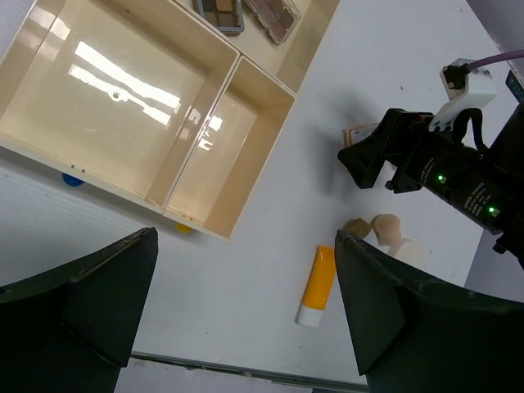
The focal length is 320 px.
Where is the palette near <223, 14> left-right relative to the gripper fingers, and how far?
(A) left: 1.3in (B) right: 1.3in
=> (A) left: 1.3in
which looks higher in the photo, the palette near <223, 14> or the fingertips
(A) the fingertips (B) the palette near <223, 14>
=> (B) the palette near <223, 14>
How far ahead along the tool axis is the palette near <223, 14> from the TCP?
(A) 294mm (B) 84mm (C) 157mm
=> (A) 294mm
